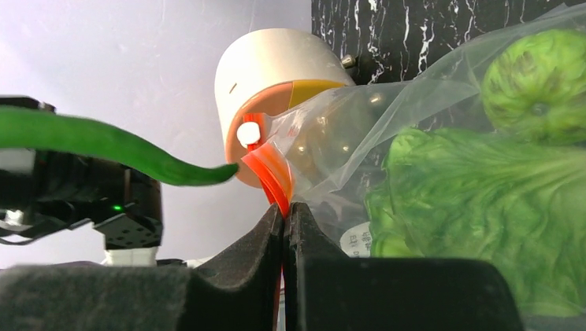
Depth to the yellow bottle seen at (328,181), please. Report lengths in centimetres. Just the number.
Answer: Yellow bottle not found
